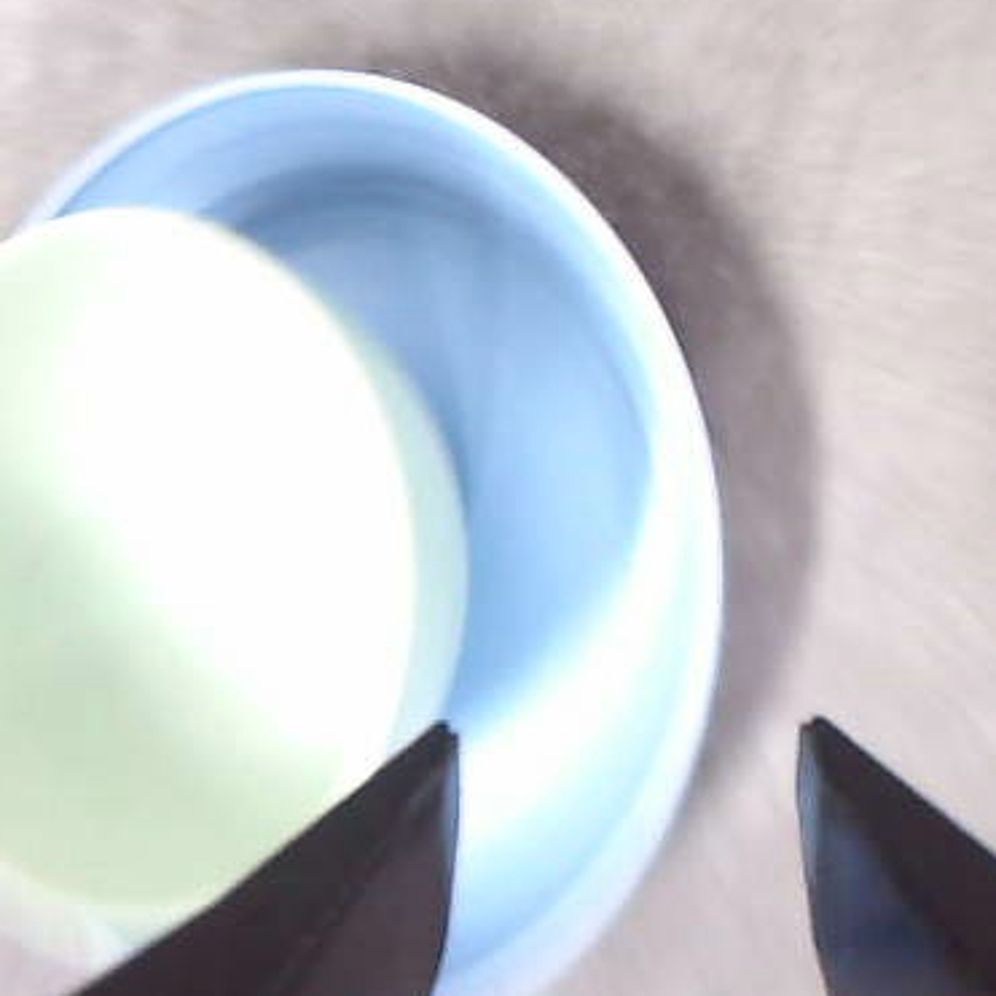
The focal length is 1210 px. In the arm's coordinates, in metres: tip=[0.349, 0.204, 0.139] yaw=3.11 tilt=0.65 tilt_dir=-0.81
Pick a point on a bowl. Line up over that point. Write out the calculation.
Bowl: at (148, 559)
Spot straight below the gripper: (910, 674)
Gap right in the picture ≈ -0.162 m
Gap up in the picture ≈ 0.018 m
Picture right, in the arm's axes = (cos(yaw), sin(yaw)) = (cos(3.11), sin(3.11)) = (-1.000, 0.032)
Picture up, in the arm's axes = (-sin(yaw), cos(yaw)) = (-0.032, -1.000)
Move = gap right × picture right + gap up × picture up = -0.162 × (-1.000, 0.032) + 0.018 × (-0.032, -1.000) = (0.161, -0.023) m
Target = tip + move = (0.349, 0.204) + (0.161, -0.023) = (0.510, 0.181) m
Distance to move = √(0.161² + (-0.023)²) = 0.163 m
Lined up to begin with (within 0.02 m)? 0.163 ≥ 0.02, so no
